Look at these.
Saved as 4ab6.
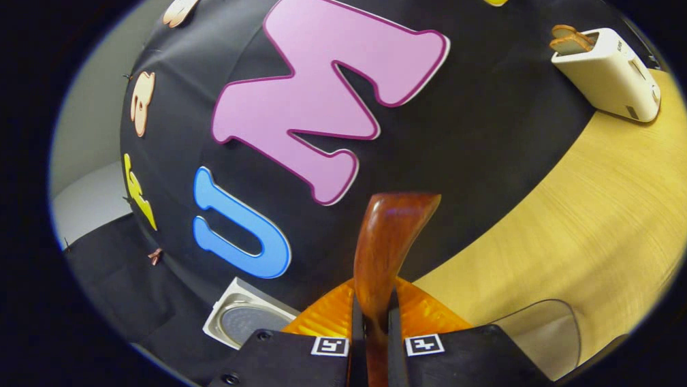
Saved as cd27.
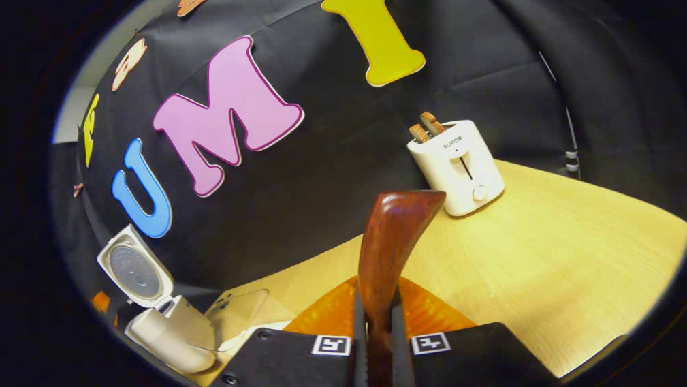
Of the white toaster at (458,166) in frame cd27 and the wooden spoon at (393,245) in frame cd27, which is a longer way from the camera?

The white toaster

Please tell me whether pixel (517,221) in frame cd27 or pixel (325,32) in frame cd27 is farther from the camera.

Pixel (325,32) in frame cd27

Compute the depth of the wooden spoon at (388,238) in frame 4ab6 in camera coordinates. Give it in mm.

Roughly 85 mm

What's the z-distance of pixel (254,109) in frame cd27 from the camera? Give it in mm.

Roughly 413 mm

